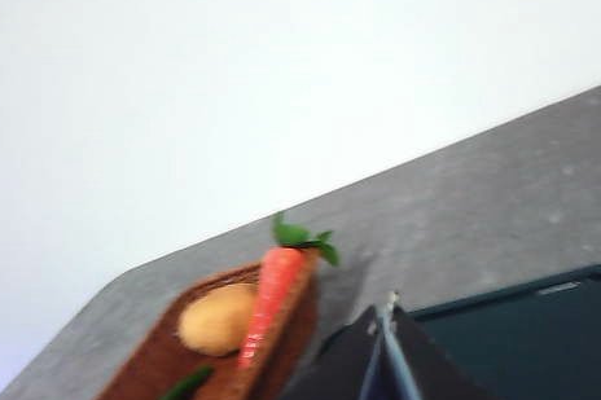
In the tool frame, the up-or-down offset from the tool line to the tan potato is 0.226 m down.
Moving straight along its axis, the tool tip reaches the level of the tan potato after 0.355 m.
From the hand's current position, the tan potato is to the left.
